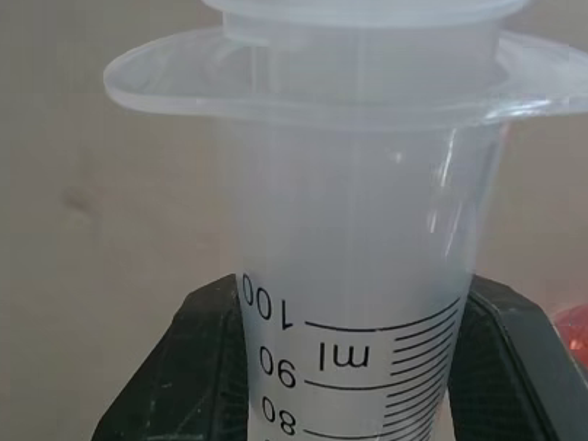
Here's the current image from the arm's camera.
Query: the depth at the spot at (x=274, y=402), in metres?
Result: about 0.083 metres
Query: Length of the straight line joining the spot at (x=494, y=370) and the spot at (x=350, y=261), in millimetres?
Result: about 23 millimetres
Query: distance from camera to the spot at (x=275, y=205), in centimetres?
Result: about 7.1 centimetres
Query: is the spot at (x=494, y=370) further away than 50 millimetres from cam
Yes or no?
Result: yes
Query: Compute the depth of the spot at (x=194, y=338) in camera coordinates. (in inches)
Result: about 2.9 inches
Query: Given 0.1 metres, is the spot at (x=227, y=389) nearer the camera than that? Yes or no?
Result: yes
